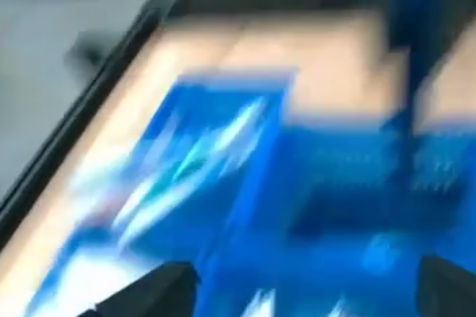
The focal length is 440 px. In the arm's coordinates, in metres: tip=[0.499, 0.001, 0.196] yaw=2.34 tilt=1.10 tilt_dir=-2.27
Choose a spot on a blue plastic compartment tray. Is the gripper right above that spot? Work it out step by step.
Blue plastic compartment tray: pixel (368, 217)
Where the gripper would land: below the picture
Offset right in the picture: about 0.032 m
Offset up in the picture: about 0.151 m
Picture right, in the arm's axes = (cos(yaw), sin(yaw)) = (cos(2.34), sin(2.34)) = (-0.696, 0.718)
Picture up, in the arm's axes = (-sin(yaw), cos(yaw)) = (-0.718, -0.696)
Move = offset right * picture right + offset up * picture up = 0.032 * (-0.696, 0.718) + 0.151 * (-0.718, -0.696) = (-0.131, -0.082) m
New position = tip + move = (0.499, 0.001) + (-0.131, -0.082) = (0.368, -0.081) m
Length of the move = sqrt((-0.131)^2 + (-0.082)^2) = 0.155 m
Lined up (within 0.02 m)? 0.155 >= 0.02, so no
